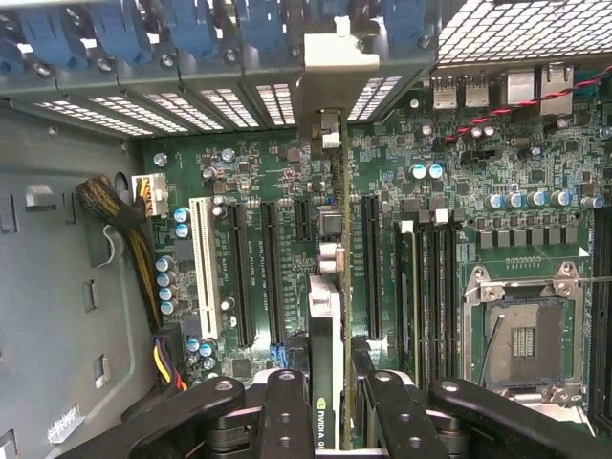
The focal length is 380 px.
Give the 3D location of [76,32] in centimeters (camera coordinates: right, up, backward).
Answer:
(-6.8, 6.0, -11.1)

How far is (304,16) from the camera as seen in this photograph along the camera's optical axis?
4.43 inches

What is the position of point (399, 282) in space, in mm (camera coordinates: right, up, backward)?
(58, -30, -233)

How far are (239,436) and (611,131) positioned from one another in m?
0.263

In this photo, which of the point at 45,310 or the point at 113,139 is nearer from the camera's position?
the point at 45,310

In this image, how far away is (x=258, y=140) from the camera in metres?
0.229

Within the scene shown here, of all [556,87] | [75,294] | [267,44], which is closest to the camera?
[267,44]

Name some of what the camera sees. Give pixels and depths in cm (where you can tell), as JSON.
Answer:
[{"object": "CPU socket", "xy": [522, 339], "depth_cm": 23.9}, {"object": "gpu", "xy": [325, 316]}, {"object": "motherboard", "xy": [250, 181], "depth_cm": 23.1}]

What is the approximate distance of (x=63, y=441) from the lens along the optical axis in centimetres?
15.5

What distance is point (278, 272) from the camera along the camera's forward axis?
0.768 ft

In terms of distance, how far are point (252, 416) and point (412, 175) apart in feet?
0.572

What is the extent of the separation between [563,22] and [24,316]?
0.769ft

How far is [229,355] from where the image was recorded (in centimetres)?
24.4

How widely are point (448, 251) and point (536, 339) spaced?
0.084 metres

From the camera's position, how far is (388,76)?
132 mm

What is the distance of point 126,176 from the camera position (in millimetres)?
222

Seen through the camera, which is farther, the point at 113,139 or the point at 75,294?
the point at 113,139

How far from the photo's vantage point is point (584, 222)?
0.761 feet
